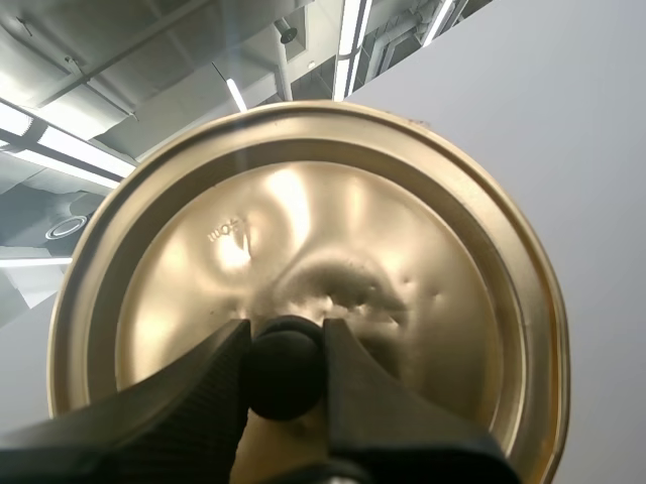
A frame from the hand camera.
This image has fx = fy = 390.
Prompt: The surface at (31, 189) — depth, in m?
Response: 1.803m

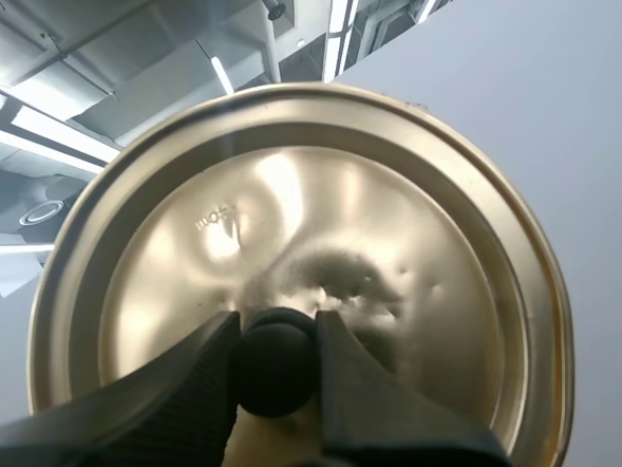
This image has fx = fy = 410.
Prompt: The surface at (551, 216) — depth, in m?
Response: 0.420m

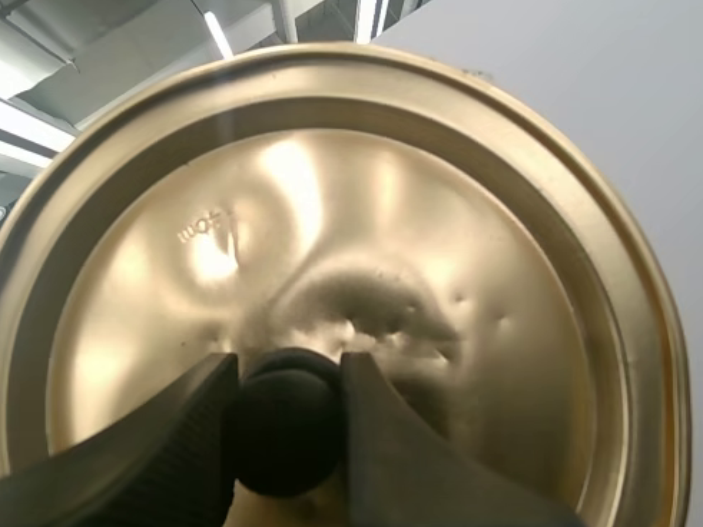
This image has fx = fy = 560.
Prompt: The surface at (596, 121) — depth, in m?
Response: 0.448m

